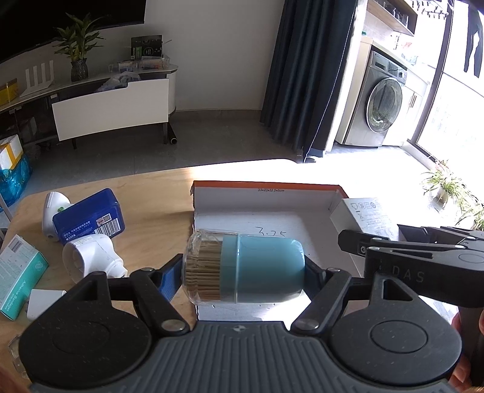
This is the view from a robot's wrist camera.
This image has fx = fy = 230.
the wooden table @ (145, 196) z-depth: 34 cm
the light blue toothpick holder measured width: 4 cm
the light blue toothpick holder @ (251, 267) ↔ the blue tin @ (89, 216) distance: 22 cm
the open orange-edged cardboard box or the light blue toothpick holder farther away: The open orange-edged cardboard box
